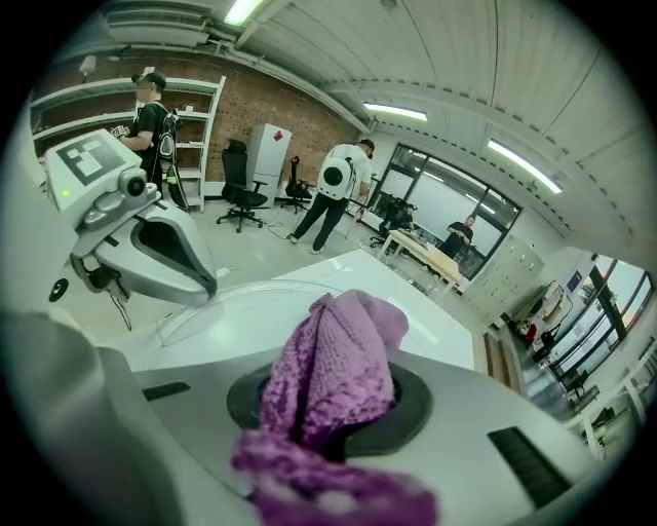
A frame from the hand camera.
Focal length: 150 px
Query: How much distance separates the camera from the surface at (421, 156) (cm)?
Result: 324.4
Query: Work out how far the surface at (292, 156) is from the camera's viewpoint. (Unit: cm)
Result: 303.0
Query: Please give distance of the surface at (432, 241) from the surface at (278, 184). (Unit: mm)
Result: 4104
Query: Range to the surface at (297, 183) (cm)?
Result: 324.0
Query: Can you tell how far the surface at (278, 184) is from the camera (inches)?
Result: 127.3
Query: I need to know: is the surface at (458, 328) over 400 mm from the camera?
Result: No.
